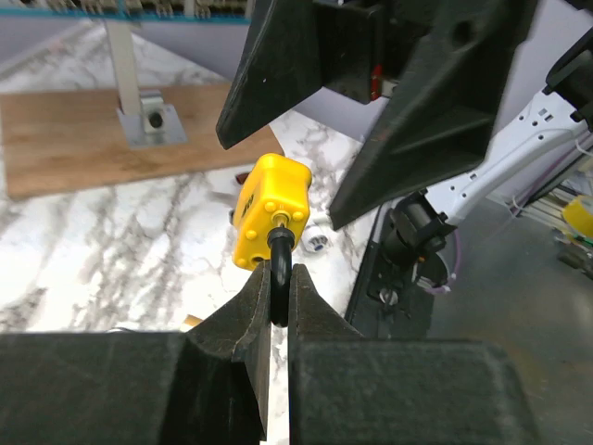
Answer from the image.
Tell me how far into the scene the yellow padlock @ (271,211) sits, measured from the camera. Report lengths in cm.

15.2 cm

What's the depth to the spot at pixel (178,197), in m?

0.591 m

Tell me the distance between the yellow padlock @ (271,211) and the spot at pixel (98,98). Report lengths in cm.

64.6 cm

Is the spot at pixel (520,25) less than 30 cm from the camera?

Yes

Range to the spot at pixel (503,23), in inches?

4.9 in

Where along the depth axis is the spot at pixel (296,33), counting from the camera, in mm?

193 mm

